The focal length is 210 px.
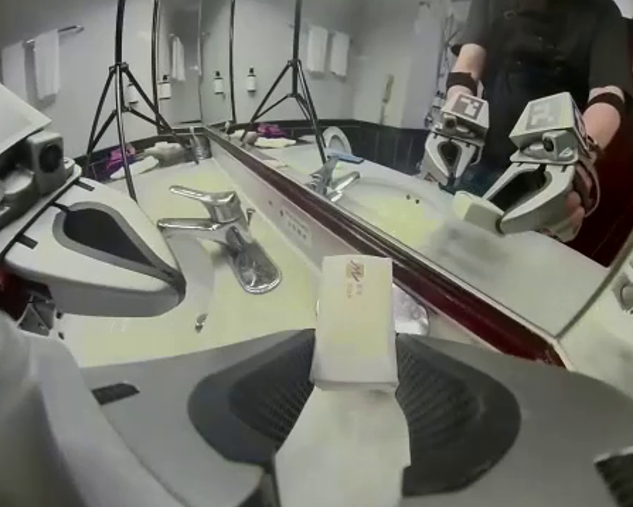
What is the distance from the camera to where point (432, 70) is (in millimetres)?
1319

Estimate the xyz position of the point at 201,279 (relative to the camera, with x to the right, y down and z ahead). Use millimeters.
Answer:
(-199, 48, 363)

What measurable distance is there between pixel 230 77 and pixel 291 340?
172.3 cm

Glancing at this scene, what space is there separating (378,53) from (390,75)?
24.7 cm

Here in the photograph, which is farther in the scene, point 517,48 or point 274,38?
point 274,38

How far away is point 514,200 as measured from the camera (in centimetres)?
18.9

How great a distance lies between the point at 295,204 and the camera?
0.346 meters

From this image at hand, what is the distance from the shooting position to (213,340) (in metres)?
0.275

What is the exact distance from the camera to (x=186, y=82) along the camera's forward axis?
1.167 metres

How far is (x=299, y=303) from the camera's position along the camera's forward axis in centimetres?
32.1

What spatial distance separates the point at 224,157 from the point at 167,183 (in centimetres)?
23.5

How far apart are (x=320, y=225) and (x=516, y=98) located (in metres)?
0.659

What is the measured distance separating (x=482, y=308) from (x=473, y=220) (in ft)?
0.328

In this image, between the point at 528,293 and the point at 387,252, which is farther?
the point at 528,293

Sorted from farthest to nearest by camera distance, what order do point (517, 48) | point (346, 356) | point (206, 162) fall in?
point (206, 162) → point (517, 48) → point (346, 356)

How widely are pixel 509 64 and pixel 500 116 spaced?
166mm

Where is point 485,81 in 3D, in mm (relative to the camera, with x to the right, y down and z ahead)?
(481, -505, 375)

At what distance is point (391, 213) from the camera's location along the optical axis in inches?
21.32

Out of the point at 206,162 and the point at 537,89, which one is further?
the point at 206,162

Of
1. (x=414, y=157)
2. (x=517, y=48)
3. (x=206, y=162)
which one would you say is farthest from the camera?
(x=414, y=157)

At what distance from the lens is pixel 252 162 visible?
465 mm

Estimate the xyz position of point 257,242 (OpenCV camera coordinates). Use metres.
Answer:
(-0.119, -0.020, 0.430)

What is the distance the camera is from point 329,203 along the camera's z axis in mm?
278
